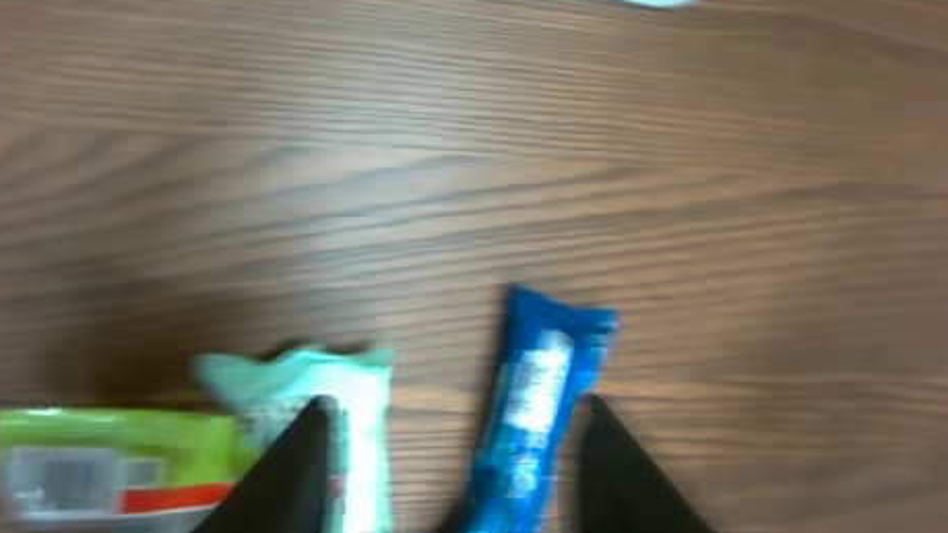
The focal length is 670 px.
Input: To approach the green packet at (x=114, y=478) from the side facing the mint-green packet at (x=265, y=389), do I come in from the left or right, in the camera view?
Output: Right
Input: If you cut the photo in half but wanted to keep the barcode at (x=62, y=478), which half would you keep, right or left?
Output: Left
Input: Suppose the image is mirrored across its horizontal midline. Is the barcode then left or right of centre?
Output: Left
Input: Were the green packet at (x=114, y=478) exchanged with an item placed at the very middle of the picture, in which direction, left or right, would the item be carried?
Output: Left
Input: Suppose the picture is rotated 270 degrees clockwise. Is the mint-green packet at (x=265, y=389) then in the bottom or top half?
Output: Bottom
